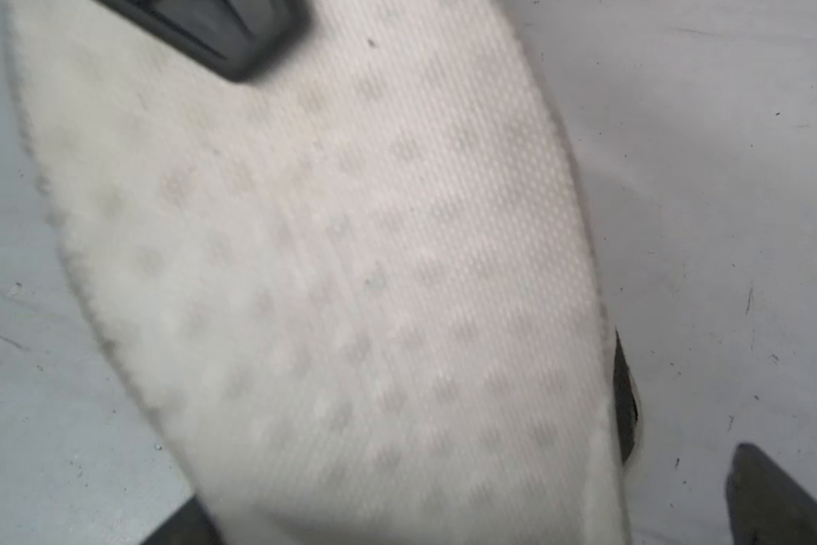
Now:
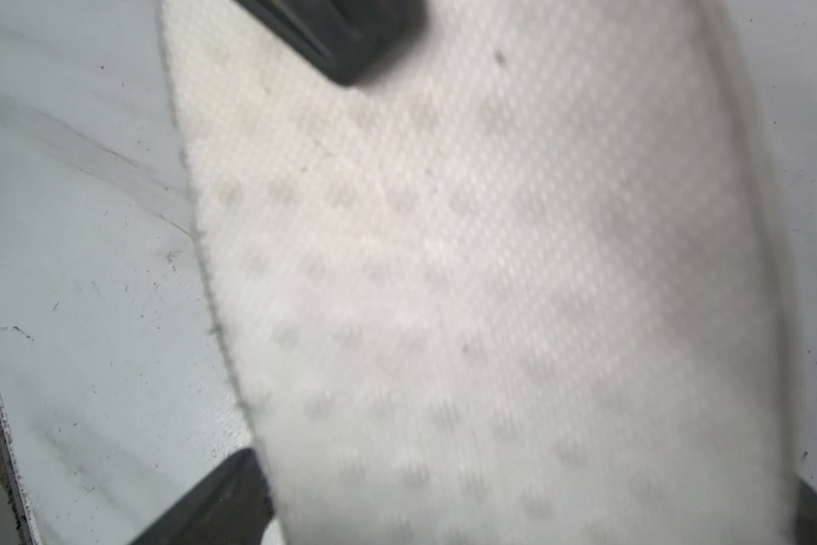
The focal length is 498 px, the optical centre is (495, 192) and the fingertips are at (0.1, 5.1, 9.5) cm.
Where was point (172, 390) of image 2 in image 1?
out of view
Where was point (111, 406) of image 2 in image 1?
out of view
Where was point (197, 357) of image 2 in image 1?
[28, 488]
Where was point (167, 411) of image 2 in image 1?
out of view
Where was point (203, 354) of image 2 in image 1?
[37, 482]
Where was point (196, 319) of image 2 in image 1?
[26, 441]
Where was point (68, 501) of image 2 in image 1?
out of view
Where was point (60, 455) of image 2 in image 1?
out of view
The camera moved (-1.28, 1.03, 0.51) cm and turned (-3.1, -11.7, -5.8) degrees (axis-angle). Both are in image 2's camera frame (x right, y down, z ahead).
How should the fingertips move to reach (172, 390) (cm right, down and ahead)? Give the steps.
In image 1: out of view, so can't triangulate
Depth ≈ 25.0 cm
Right of the camera ≈ -16.2 cm
Down from the camera ≈ 9.3 cm
From the fingertips = (right, down, depth) - fingertips = (-16.2, 9.3, 25.0) - (0.1, 5.1, 9.5) = (-16.3, 4.2, 15.5) cm
Would closing now pinch that exact spot? no
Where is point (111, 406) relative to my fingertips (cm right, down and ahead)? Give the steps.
In image 1: out of view, so can't triangulate
Depth ≈ 25.0 cm
Right of the camera ≈ -19.3 cm
Down from the camera ≈ 10.0 cm
From the fingertips = (right, down, depth) - fingertips = (-19.3, 10.0, 25.0) - (0.1, 5.1, 9.5) = (-19.4, 4.9, 15.5) cm
Would closing now pinch that exact spot? no
